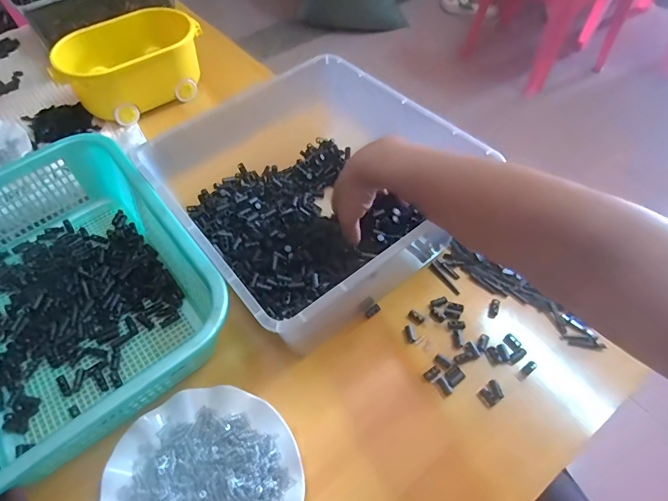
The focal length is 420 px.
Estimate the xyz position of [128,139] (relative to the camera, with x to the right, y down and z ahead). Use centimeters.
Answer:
(-34.7, -18.7, 69.5)

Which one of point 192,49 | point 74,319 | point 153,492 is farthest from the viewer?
point 192,49

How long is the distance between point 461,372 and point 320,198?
0.982 ft

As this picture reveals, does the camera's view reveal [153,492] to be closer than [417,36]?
Yes

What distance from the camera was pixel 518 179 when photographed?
31.1 cm

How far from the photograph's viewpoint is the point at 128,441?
407mm

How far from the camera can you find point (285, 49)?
5.928ft

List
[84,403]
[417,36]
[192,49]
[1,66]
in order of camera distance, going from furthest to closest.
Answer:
[417,36] > [1,66] > [192,49] > [84,403]

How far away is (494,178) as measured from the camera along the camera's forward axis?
0.319 metres

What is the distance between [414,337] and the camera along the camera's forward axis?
1.579 ft

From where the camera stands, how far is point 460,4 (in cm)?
179.7

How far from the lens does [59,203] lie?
26.15 inches

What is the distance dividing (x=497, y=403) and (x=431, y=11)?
1.865 meters

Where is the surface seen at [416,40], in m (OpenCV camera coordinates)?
(0.367, -0.938, 1.922)

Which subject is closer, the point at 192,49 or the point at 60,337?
the point at 60,337

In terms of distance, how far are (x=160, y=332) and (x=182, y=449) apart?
141 millimetres

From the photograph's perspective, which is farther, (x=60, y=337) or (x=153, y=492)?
(x=60, y=337)

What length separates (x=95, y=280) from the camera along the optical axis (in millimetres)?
522

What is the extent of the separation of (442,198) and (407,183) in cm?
3.6

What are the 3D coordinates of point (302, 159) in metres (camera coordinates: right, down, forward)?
(-0.047, -0.137, 0.634)

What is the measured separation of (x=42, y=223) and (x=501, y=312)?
63.5cm

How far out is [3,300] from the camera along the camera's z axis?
0.517 meters

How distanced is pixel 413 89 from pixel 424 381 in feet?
6.132
